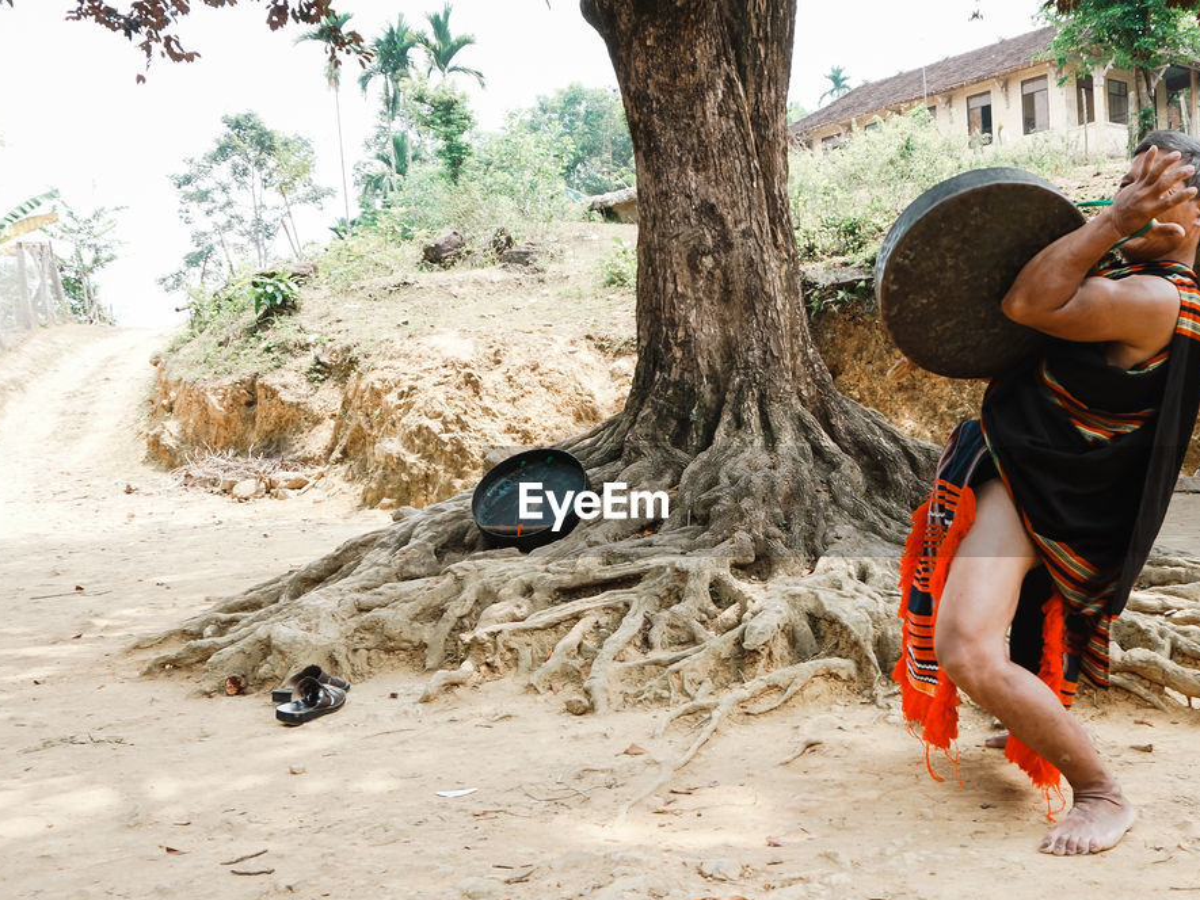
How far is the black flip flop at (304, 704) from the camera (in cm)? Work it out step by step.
Edges: (275, 713), (346, 687)
Actual span ≈ 28.6 cm
Span in pixels = √((346 - 275)² + (713 - 687)²) = 76 px
Focal length ≈ 960 px
Depth = focal length × actual span / span in pixels = 960 × 28.6 / 76 = 361.3 cm
